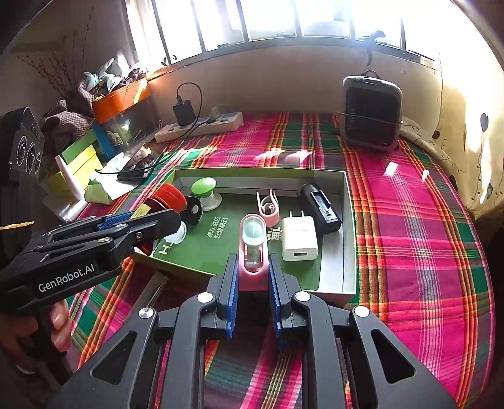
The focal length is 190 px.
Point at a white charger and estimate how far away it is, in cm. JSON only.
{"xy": [300, 244], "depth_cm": 16.9}
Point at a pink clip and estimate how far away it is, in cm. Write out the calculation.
Location: (268, 206)
Endpoints: (258, 210), (278, 207)
Size in the image = √((278 - 258)² + (210 - 207)²) = 20 px
Physical size ≈ 2.3 cm
Distance from the camera = focal length × physical size / size in the image = 190 × 2.3 / 20 = 21.8 cm
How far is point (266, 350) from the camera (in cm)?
12.8
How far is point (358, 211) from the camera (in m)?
0.209
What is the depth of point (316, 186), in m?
0.217
